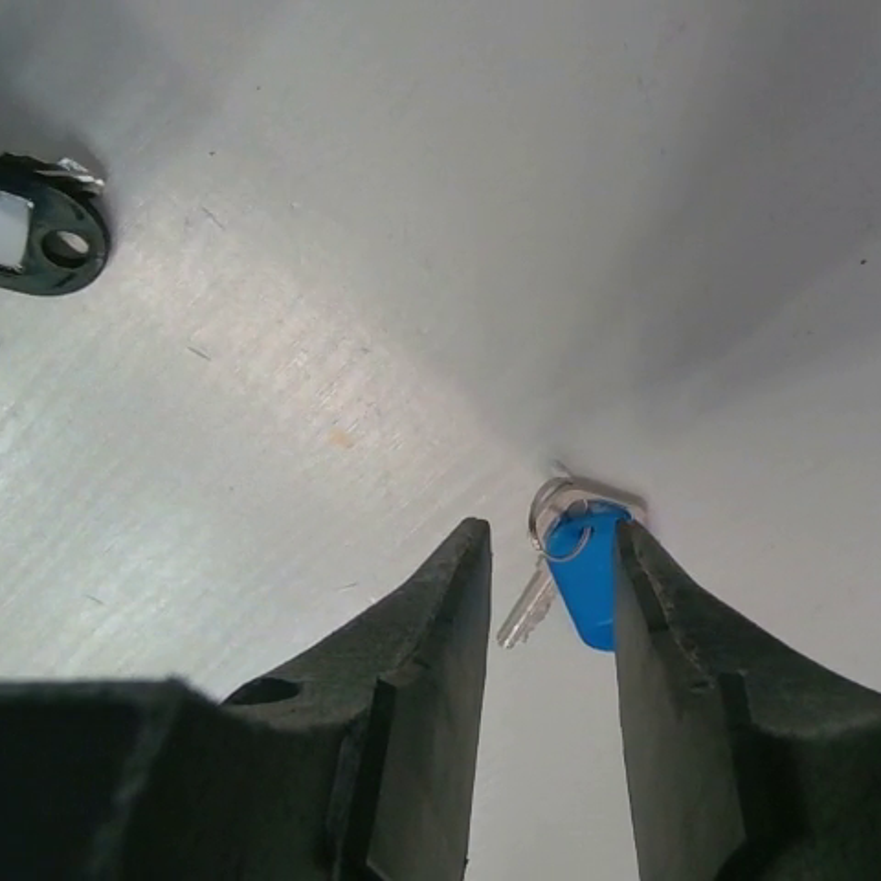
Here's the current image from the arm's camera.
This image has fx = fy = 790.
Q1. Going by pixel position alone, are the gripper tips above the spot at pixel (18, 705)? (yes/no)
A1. Yes.

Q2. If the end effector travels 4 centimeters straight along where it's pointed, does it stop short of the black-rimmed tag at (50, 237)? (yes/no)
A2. No

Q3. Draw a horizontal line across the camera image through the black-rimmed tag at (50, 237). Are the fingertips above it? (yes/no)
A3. No.

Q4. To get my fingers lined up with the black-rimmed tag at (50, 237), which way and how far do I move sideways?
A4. About 8.3 centimeters to the left.

